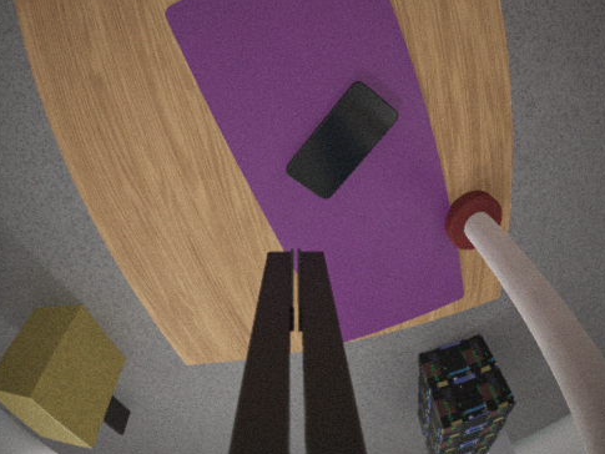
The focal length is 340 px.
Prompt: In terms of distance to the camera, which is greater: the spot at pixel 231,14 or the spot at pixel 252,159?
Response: the spot at pixel 252,159

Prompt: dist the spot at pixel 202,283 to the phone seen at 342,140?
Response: 30.0 centimeters

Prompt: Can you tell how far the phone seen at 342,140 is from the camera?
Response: 38.0 centimeters

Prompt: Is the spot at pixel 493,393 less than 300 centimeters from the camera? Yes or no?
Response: yes

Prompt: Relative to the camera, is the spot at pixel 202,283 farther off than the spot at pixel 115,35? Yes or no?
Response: yes

